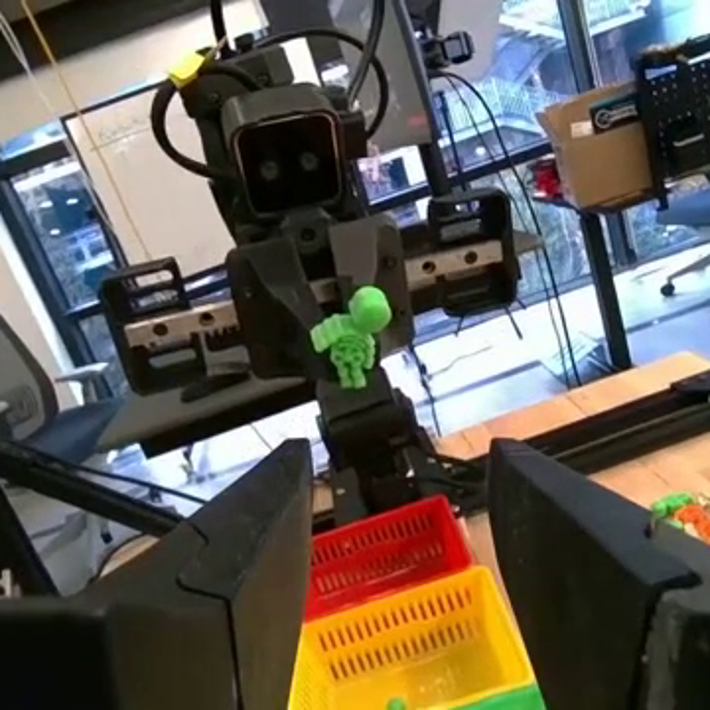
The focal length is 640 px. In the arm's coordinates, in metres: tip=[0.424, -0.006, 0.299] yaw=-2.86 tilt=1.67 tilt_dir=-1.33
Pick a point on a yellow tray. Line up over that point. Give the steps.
Yellow tray: pixel (423, 649)
Spot straight below the gripper: below the image
Offset right in the image ~ -0.047 m
Offset up in the image ~ 0.299 m
Image right, in the arm's axes = (cos(yaw), sin(yaw)) = (cos(-2.86), sin(-2.86)) = (-0.961, -0.278)
Image up, in the arm's axes = (-sin(yaw), cos(yaw)) = (0.278, -0.961)
Move = offset right * image right + offset up * image up = -0.047 * (-0.961, -0.278) + 0.299 * (0.278, -0.961) = (0.128, -0.274) m
New position = tip + move = (0.424, -0.006) + (0.128, -0.274) = (0.552, -0.280) m
Length of the move = sqrt(0.128**2 + (-0.274)**2) = 0.302 m
Lined up before the move (within 0.02 m)? 0.302 >= 0.02, so no
